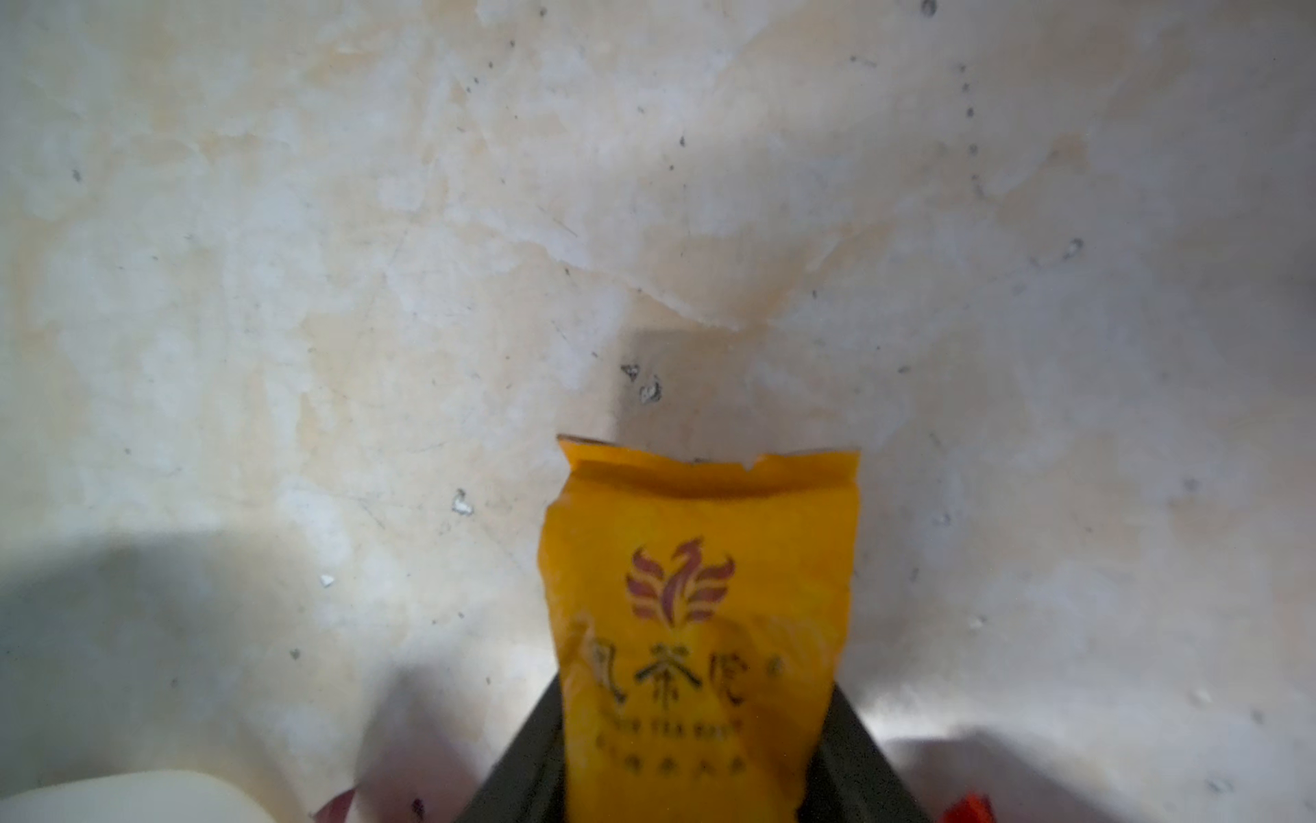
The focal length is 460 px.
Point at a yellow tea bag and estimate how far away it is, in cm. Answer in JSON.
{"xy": [683, 718], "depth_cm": 6.5}
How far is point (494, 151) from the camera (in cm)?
10.5
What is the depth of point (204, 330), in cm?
12.2
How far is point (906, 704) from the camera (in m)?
0.098
